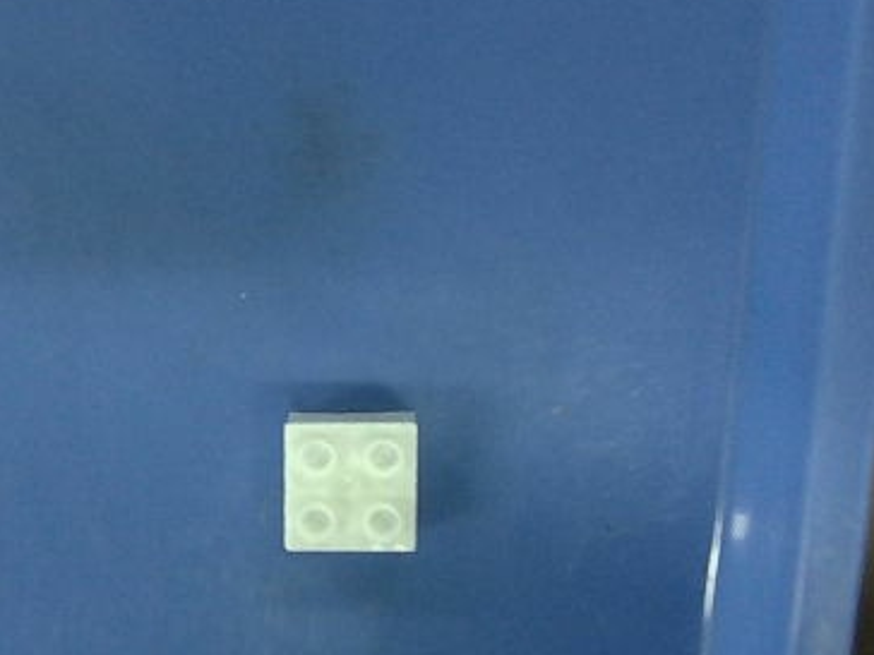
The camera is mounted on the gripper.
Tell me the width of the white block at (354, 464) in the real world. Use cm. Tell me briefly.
The white block at (354, 464): about 3.5 cm.
